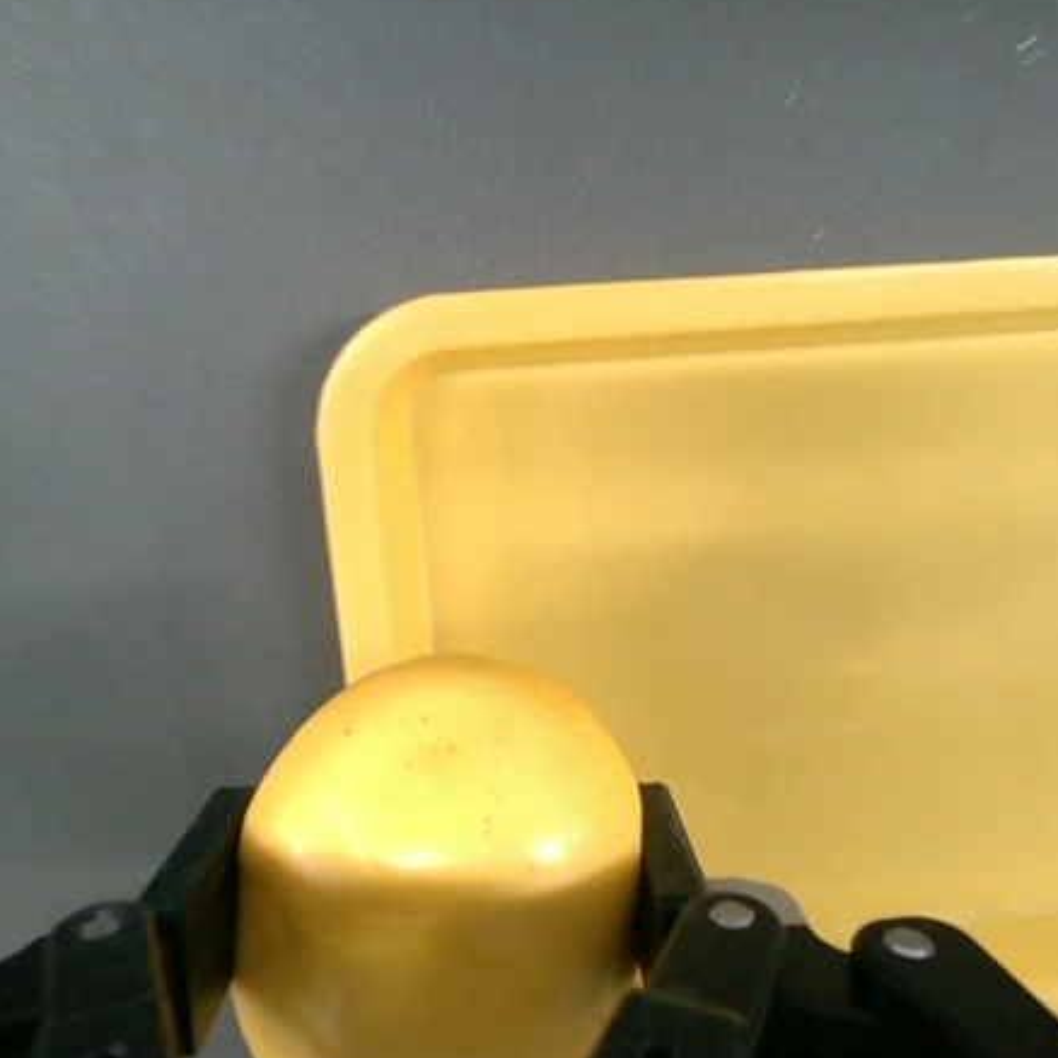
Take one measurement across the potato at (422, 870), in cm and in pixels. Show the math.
Actual size: about 5.8 cm
Edges: (240, 870), (641, 870)
Size in pixels = 641 - 240 = 401 px
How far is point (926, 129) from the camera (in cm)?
27.0
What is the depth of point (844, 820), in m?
0.328
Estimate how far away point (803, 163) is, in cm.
26.9
